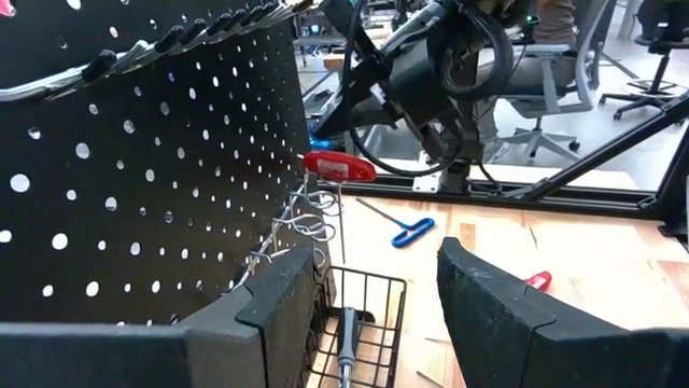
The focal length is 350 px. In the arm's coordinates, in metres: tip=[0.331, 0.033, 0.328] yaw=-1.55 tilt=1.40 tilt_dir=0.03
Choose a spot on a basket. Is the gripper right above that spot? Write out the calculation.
Basket: at (366, 313)
Going straight down, the gripper lands: below the image
Error right in the image ≈ -0.012 m
Error up in the image ≈ 0.252 m
Image right, in the arm's axes = (cos(yaw), sin(yaw)) = (cos(-1.55), sin(-1.55)) = (0.021, -1.000)
Image up, in the arm's axes = (-sin(yaw), cos(yaw)) = (1.000, 0.021)
Move = error right × image right + error up × image up = -0.012 × (0.021, -1.000) + 0.252 × (1.000, 0.021) = (0.252, 0.017) m
New position = tip + move = (0.331, 0.033) + (0.252, 0.017) = (0.583, 0.050) m
Length of the move = √(0.252² + 0.017²) = 0.253 m
Lined up (within 0.02 m)? 0.253 ≥ 0.02, so no
